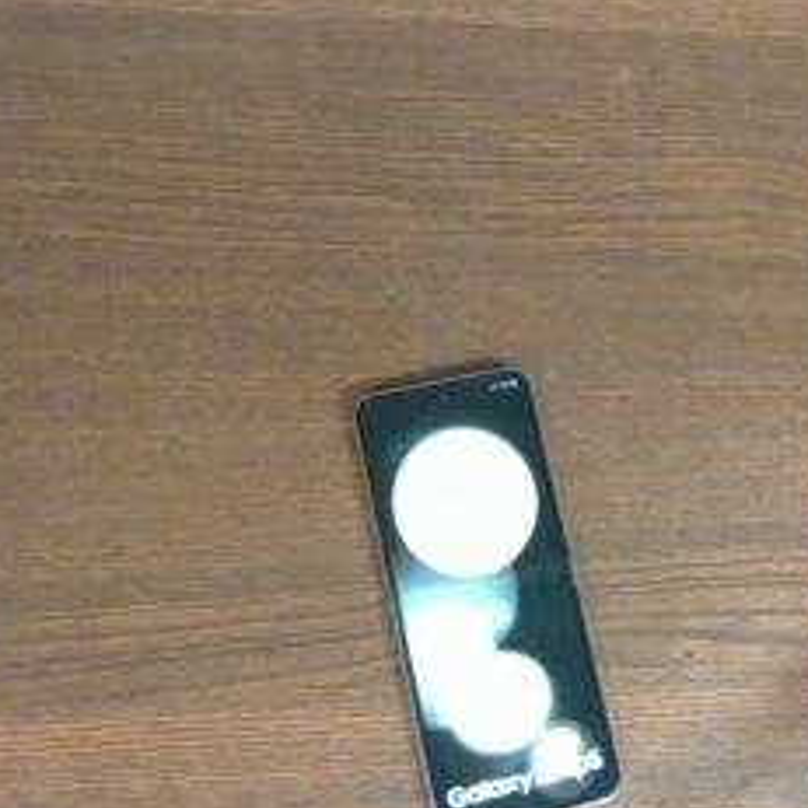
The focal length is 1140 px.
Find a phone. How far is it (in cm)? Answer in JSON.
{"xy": [508, 697], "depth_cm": 42.5}
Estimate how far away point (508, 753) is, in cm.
42.0
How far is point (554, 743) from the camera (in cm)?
42.4
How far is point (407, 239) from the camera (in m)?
0.475
